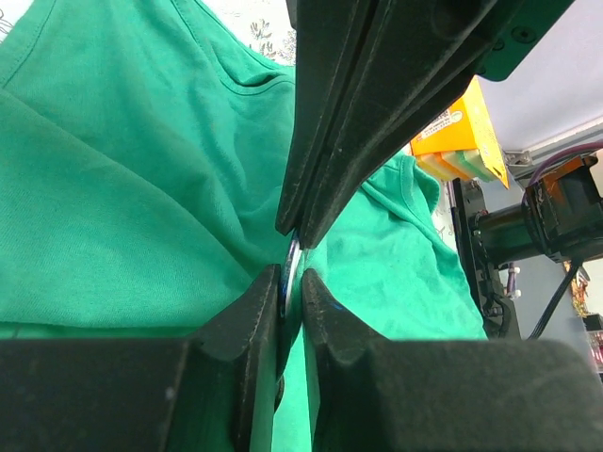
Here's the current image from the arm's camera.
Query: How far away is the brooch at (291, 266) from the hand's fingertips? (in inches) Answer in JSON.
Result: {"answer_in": 1.0}
